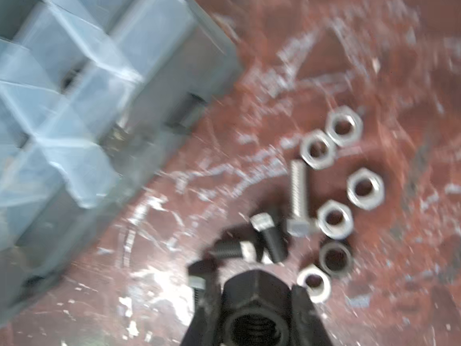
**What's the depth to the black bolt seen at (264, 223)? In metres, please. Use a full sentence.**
The black bolt seen at (264, 223) lies at roughly 0.196 metres from the camera.

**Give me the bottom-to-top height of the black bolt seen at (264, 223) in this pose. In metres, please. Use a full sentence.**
As it sits, the black bolt seen at (264, 223) is 0.024 metres tall.

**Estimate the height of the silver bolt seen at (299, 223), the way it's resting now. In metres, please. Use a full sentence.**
As it sits, the silver bolt seen at (299, 223) is 0.023 metres tall.

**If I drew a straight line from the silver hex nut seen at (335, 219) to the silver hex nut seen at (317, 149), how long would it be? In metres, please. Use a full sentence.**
From the silver hex nut seen at (335, 219) to the silver hex nut seen at (317, 149) it is 0.051 metres.

